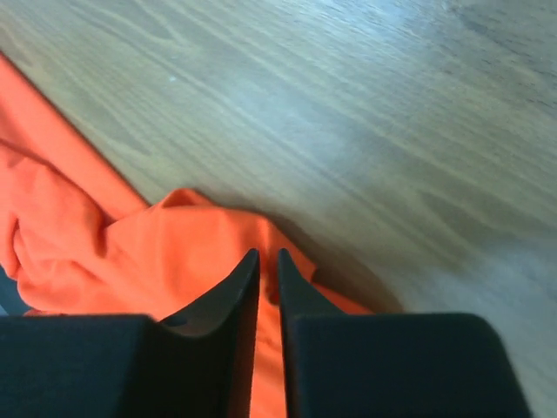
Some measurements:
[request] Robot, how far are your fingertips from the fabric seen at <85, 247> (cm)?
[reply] about 15.9 cm
